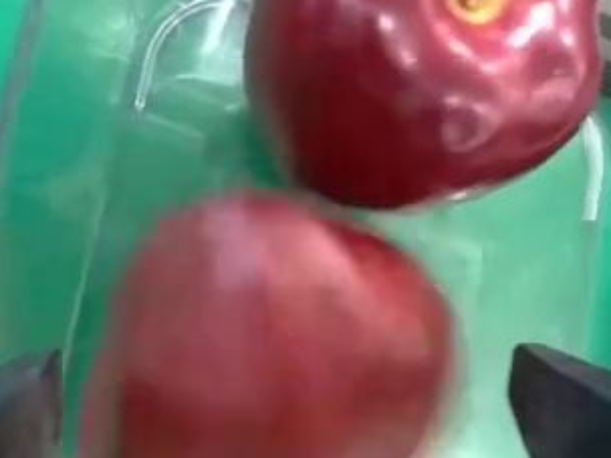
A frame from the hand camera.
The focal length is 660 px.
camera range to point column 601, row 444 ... 3.4 inches.
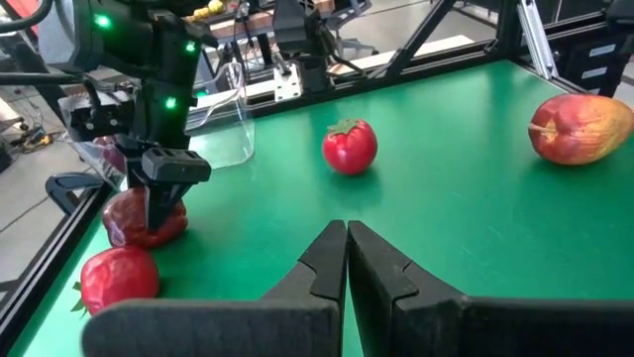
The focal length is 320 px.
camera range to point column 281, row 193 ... 16.3 inches.
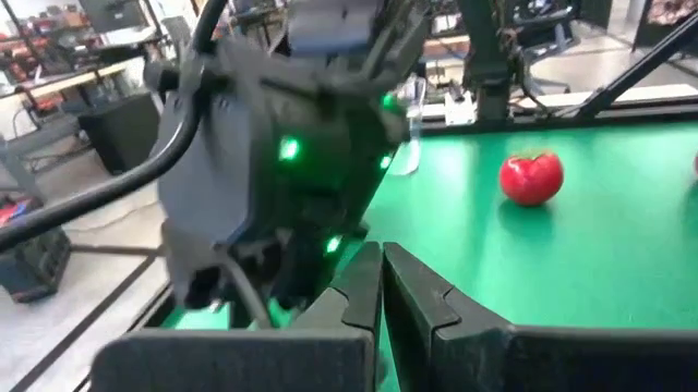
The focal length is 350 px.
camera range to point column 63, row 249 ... 84.9 inches.
